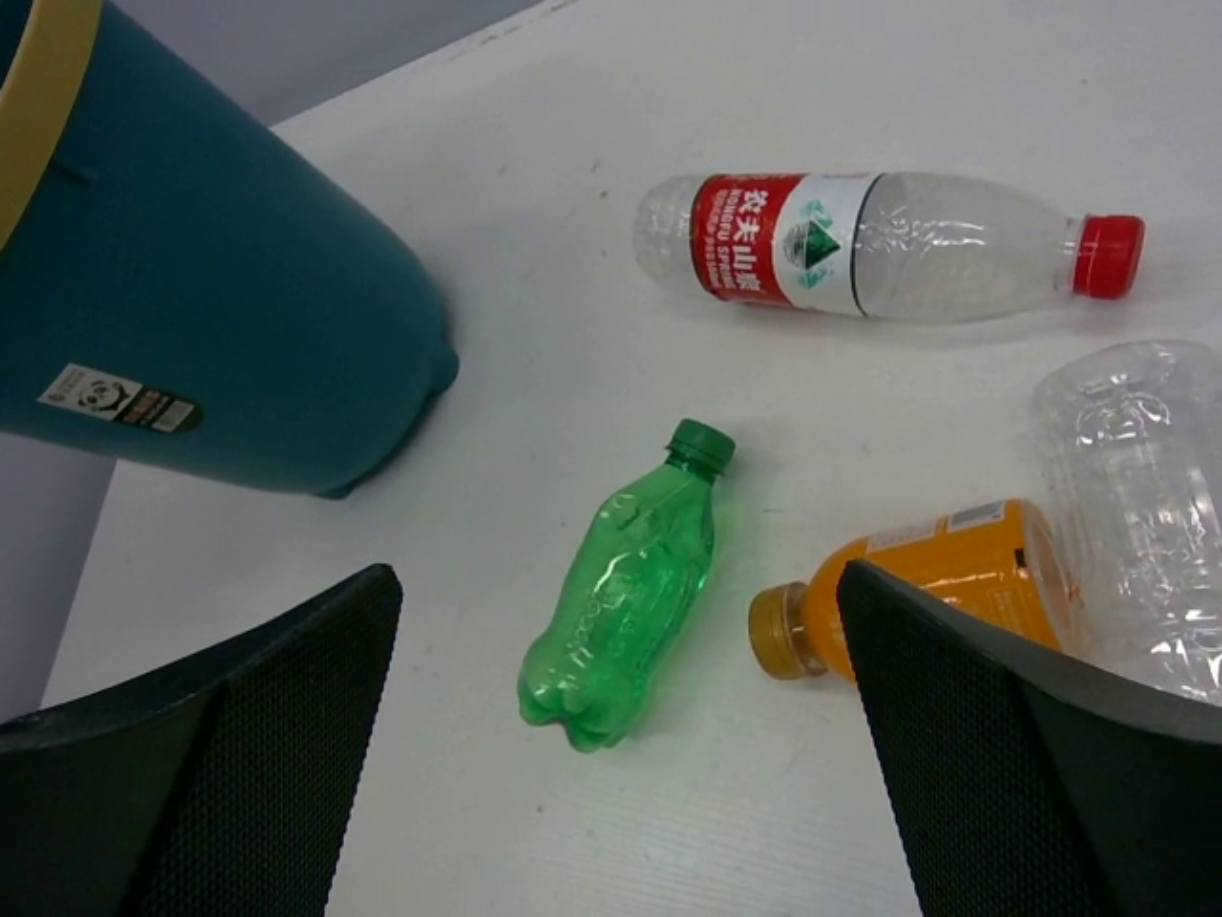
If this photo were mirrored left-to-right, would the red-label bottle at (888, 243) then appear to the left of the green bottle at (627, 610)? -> Yes.
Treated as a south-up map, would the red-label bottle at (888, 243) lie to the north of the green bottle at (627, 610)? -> No.
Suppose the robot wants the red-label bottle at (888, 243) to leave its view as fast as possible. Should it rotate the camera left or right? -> Left.
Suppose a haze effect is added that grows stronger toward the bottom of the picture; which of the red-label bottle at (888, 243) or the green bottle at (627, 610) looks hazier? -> The green bottle.
